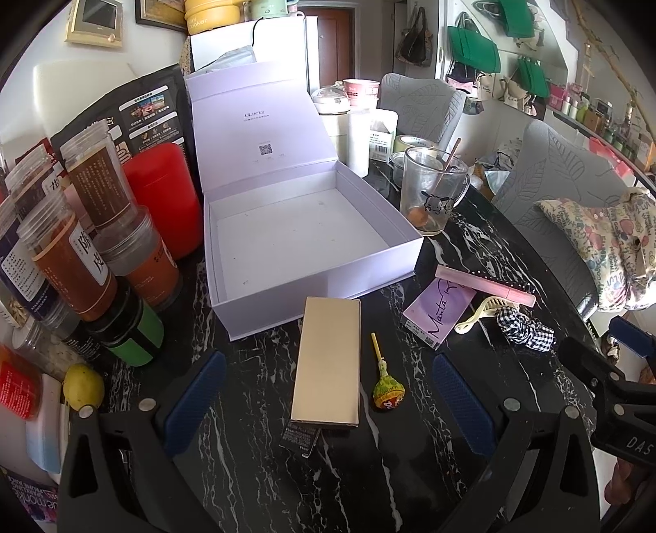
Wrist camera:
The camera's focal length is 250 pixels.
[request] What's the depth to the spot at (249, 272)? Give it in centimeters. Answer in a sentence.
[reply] The spot at (249, 272) is at a depth of 29.6 centimeters.
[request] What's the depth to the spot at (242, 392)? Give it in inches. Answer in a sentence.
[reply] Along the camera's viewing axis, the spot at (242, 392) is 8.1 inches out.
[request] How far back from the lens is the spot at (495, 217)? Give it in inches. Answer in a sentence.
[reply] The range from the camera to the spot at (495, 217) is 15.0 inches.
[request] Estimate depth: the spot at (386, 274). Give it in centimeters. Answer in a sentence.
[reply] In camera coordinates, the spot at (386, 274) has a depth of 26.8 centimeters.
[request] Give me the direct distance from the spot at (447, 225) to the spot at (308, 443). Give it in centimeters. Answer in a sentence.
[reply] The direct distance between the spot at (447, 225) and the spot at (308, 443) works out to 35.4 centimeters.
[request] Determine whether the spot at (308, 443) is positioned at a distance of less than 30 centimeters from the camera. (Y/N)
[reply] Y
